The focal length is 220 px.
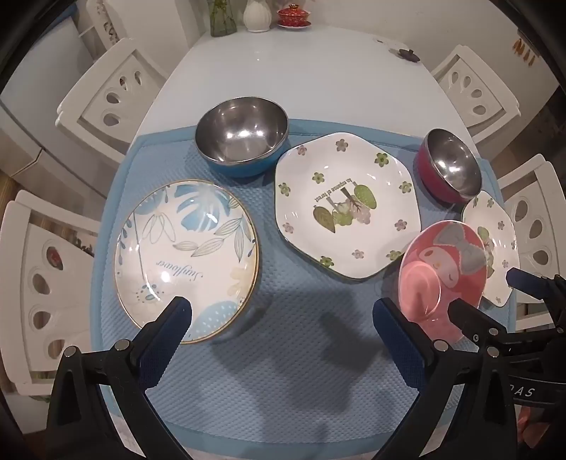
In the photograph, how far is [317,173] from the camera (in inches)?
10.88

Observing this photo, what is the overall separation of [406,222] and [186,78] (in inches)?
22.12

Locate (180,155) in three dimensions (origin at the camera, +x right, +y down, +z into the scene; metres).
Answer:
(-0.164, -0.134, 0.313)

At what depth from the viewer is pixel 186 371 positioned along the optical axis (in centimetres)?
22.5

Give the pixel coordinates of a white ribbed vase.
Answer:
[256, 15]

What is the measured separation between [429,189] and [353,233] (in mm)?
155

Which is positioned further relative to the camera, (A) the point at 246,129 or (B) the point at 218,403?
(A) the point at 246,129

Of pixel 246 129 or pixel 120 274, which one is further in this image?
pixel 246 129

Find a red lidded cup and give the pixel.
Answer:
(293,15)

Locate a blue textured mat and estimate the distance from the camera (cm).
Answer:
(283, 371), 22.7 cm

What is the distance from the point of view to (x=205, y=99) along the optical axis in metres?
0.36

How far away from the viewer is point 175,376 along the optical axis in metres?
0.22

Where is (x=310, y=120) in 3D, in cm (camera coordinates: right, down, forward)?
(5.0, -19.7, 32.5)

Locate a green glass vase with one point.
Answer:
[222, 17]

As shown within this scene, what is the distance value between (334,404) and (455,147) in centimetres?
42.5

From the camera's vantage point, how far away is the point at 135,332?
0.24 metres

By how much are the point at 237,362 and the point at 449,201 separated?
373mm

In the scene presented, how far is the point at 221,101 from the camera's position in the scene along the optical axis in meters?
0.35

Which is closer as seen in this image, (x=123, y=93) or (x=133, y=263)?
(x=133, y=263)

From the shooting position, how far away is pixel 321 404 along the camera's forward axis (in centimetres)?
21.2

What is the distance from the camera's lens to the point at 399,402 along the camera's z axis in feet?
0.66
